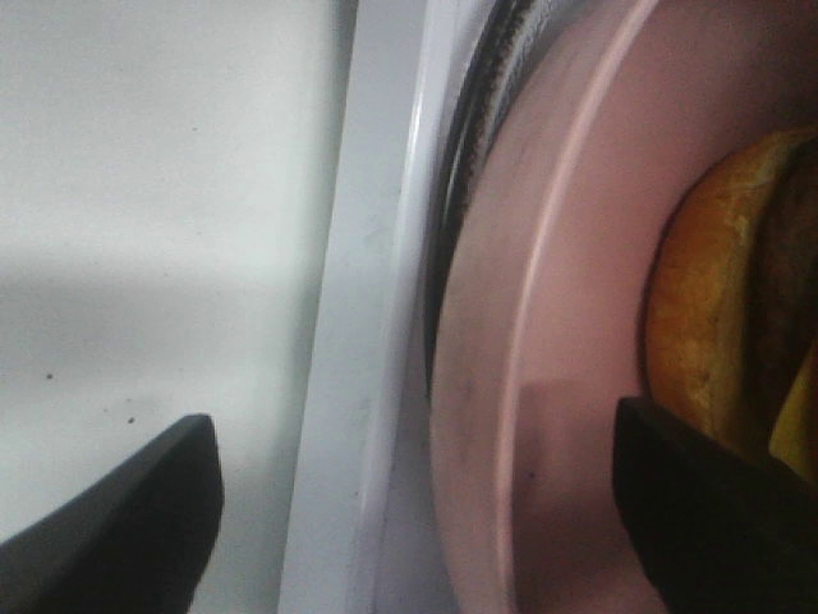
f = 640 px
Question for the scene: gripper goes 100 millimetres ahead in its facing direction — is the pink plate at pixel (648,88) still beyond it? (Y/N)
N
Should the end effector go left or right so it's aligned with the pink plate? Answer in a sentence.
With the gripper as reference, the pink plate sits to the right.
